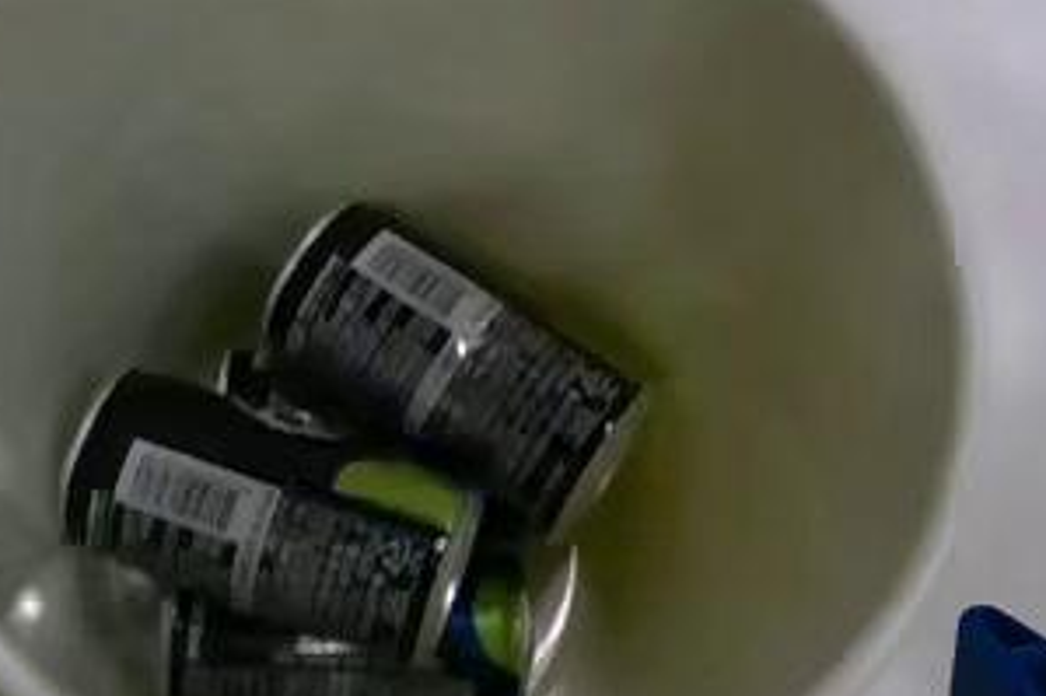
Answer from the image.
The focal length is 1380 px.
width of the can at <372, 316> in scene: 4.7 centimetres
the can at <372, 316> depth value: 38.3 centimetres
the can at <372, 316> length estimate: 10.8 centimetres
